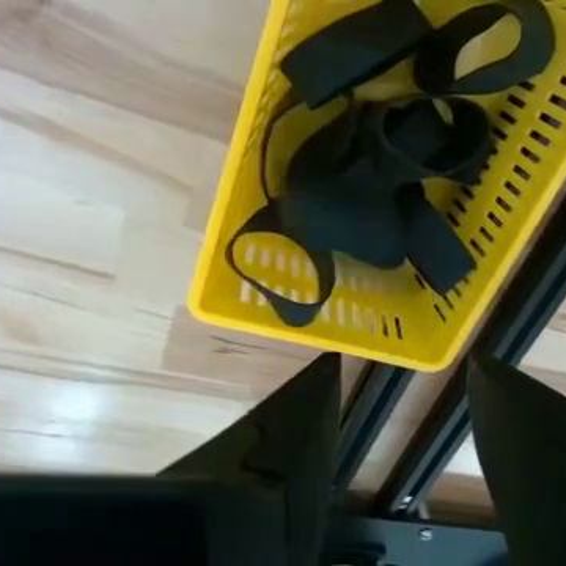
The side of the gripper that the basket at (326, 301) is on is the left.
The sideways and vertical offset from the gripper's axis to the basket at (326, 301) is 2.4 cm to the left and 2.9 cm down.
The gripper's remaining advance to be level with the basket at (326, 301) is 11.1 cm.
